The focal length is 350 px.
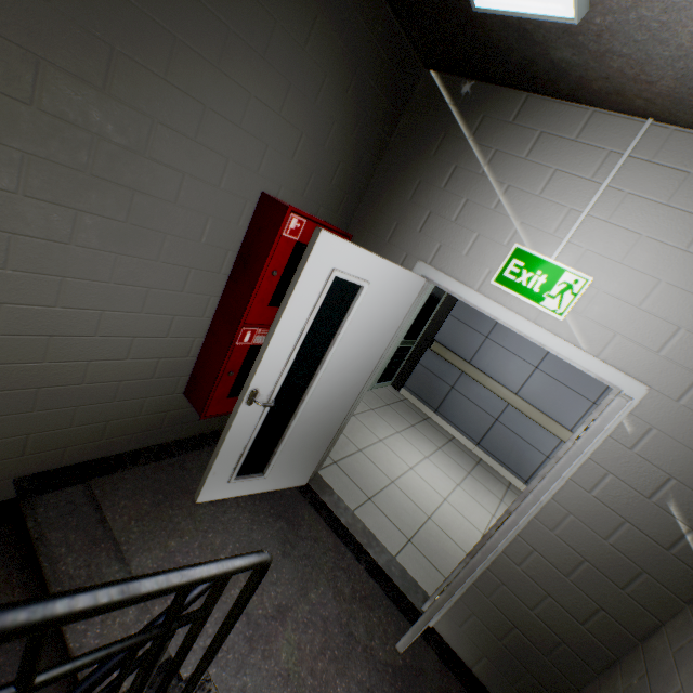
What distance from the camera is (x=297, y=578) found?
2.35m

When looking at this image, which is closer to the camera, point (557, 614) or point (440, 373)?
point (557, 614)

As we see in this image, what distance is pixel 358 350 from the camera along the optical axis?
2506 millimetres

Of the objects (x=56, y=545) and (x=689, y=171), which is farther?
(x=56, y=545)

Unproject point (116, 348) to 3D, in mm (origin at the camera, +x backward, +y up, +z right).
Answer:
(-2055, -10, -1364)

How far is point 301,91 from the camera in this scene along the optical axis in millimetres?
1970

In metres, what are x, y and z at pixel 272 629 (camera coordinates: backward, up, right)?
(-2.02, -1.65, -0.43)

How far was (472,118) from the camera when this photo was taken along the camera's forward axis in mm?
2340

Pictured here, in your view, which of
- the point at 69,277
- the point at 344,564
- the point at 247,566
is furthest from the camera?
the point at 344,564

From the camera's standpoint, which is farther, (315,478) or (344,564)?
(315,478)

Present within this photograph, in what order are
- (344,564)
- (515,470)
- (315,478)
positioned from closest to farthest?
1. (344,564)
2. (315,478)
3. (515,470)

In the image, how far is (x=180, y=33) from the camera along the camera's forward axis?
4.79 ft

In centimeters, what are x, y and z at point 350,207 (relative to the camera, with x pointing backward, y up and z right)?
(-279, 112, 3)

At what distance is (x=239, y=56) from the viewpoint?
5.45 feet

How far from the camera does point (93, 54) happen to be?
132cm

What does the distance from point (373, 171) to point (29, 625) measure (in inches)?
116

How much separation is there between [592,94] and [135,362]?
10.0ft

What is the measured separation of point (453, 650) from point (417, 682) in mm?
433

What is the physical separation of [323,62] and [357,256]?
1099 millimetres

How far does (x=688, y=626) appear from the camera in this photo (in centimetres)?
167

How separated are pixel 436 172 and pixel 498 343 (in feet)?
11.4

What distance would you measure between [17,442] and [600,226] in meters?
3.50

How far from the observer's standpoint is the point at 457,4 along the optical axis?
5.78 feet
